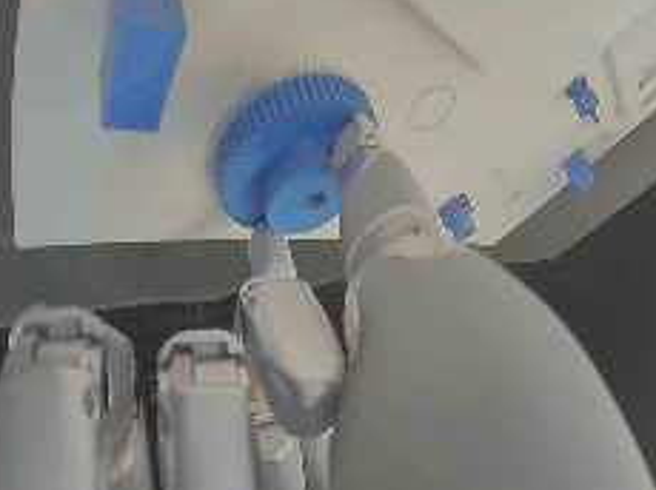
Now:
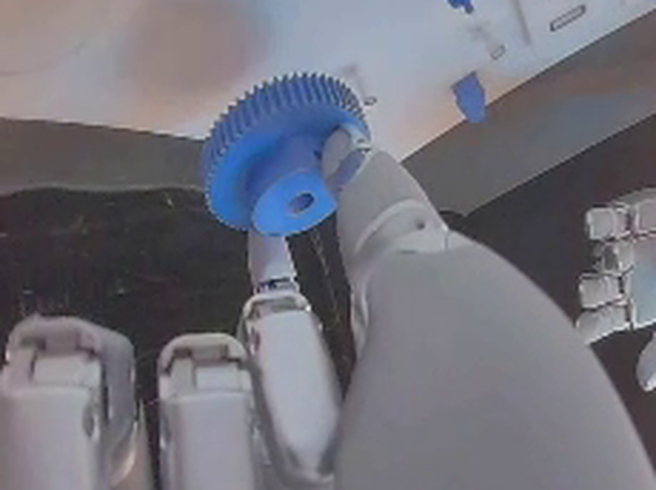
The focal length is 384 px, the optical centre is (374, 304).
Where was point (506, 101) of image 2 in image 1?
[603, 161]
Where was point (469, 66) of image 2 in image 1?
[577, 146]
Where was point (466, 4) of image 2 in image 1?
[592, 114]
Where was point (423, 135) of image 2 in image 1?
[535, 204]
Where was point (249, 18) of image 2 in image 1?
[441, 148]
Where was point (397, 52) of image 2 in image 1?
[531, 150]
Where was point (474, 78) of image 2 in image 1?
[580, 153]
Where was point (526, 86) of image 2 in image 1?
[617, 147]
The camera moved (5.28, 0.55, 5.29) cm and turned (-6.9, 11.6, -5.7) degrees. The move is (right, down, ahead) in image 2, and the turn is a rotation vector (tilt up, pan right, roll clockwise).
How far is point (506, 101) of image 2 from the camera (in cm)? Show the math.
Same point in image 1: (603, 161)
Lens distortion: too large to triangulate
Estimated depth ≈ 30.2 cm
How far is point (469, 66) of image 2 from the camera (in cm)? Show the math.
Same point in image 1: (577, 146)
Lens distortion: too large to triangulate
Estimated depth ≈ 23.2 cm
